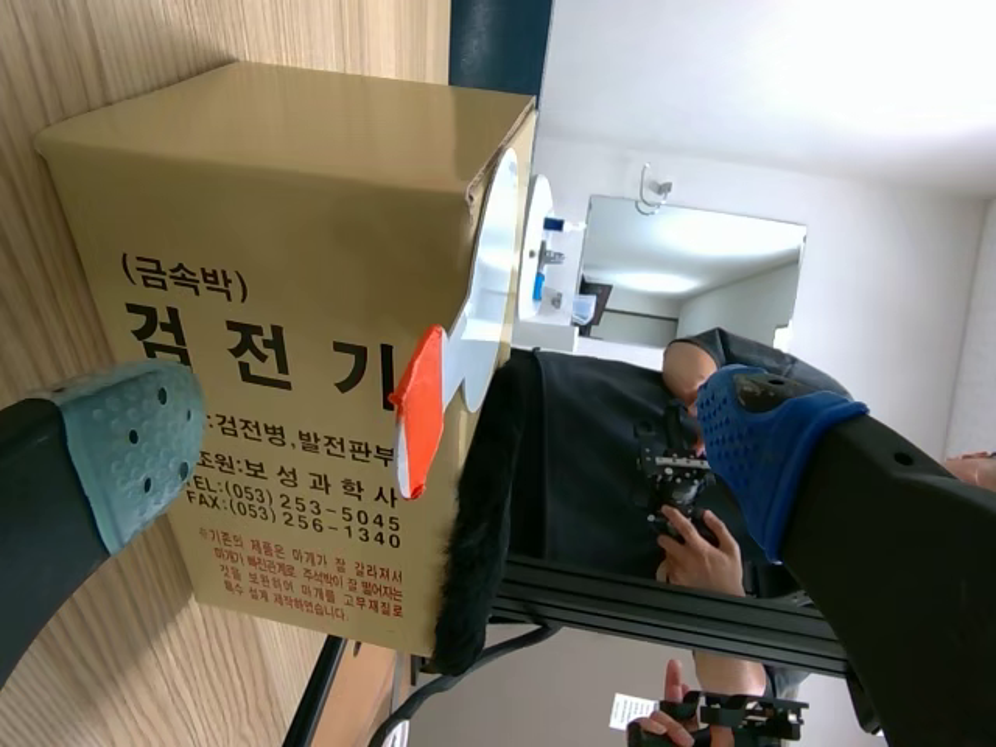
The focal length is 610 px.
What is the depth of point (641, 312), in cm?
284.0
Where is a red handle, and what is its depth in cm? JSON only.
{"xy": [416, 413], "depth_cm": 9.6}
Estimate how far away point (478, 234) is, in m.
0.132
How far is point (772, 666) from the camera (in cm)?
85.4
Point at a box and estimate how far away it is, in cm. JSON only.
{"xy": [265, 312], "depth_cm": 14.8}
